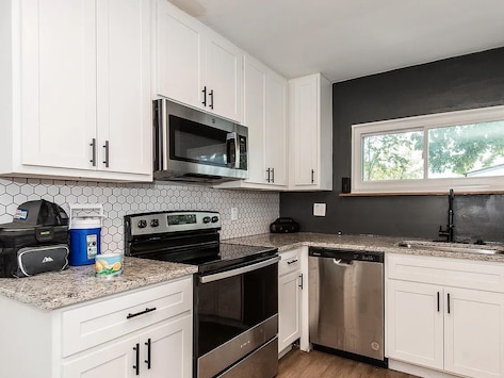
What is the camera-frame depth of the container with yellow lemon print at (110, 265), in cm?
140.8
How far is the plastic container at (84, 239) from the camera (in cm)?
162.2
